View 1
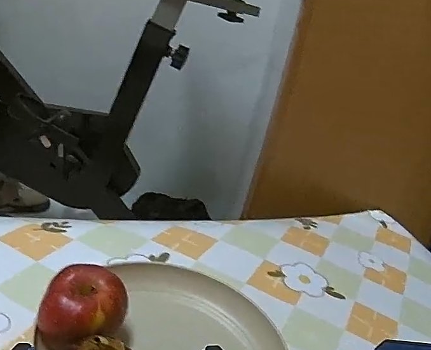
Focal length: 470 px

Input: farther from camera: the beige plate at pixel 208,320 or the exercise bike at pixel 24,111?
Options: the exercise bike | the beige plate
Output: the exercise bike
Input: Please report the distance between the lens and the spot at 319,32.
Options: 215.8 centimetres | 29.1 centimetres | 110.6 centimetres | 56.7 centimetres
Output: 56.7 centimetres
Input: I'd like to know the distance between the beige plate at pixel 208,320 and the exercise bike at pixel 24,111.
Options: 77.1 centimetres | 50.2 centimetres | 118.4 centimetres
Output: 77.1 centimetres
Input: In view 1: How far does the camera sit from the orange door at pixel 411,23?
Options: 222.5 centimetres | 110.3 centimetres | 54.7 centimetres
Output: 54.7 centimetres
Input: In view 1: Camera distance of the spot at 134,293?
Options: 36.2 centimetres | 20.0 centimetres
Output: 36.2 centimetres
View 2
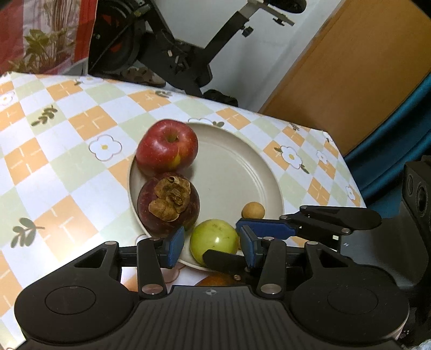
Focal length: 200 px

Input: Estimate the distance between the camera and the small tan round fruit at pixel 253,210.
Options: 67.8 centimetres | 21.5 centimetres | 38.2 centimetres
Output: 21.5 centimetres
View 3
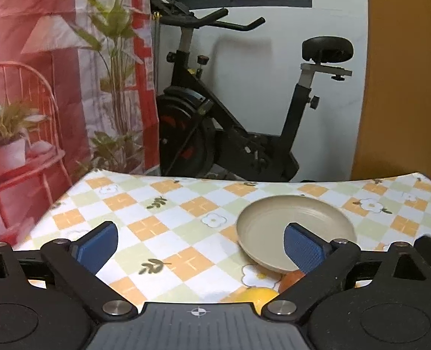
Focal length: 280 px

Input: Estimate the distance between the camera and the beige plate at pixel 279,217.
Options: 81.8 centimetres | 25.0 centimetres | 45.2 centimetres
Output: 45.2 centimetres
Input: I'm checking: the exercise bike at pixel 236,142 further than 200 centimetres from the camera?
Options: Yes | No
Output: No
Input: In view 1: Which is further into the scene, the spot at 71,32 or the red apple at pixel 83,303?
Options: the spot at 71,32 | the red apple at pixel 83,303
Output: the spot at 71,32
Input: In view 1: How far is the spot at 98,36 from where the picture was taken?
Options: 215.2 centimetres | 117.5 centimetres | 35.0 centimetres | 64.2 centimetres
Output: 117.5 centimetres
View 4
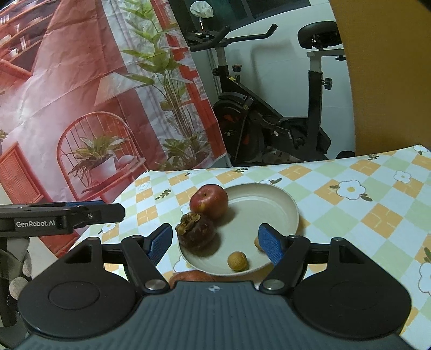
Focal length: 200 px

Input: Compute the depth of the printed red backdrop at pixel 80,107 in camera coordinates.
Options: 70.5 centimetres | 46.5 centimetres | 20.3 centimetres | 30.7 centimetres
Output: 70.5 centimetres
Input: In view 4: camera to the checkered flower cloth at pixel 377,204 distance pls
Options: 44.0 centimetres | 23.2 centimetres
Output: 23.2 centimetres
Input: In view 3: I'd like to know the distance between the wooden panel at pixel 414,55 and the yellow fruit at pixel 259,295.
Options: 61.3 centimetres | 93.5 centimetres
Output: 61.3 centimetres
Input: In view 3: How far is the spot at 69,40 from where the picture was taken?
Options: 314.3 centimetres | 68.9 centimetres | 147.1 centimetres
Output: 68.9 centimetres
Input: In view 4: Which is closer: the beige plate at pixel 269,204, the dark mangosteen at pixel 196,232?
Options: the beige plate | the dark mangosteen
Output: the dark mangosteen
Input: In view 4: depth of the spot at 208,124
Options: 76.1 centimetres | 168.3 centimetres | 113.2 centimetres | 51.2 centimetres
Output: 113.2 centimetres
